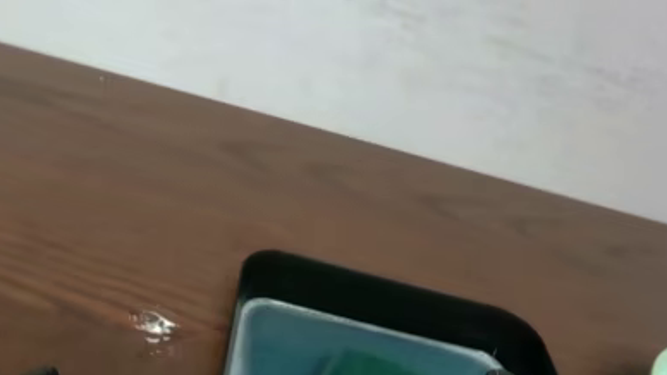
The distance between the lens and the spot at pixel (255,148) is 53.7 cm.
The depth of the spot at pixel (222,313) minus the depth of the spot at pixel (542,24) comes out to -24.0 cm.
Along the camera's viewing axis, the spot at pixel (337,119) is 61.7 cm out.
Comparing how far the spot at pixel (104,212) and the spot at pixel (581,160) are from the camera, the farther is the spot at pixel (581,160).
